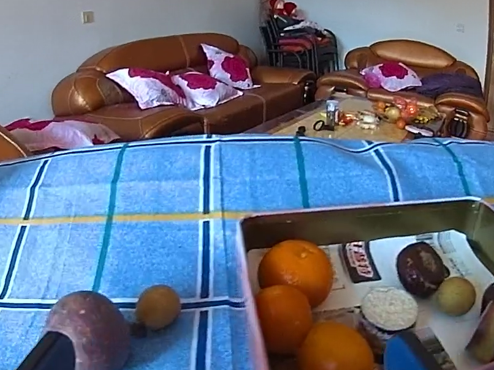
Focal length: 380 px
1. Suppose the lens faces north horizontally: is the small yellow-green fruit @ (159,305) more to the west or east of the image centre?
West.
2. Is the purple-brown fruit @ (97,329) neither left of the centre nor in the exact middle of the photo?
No.
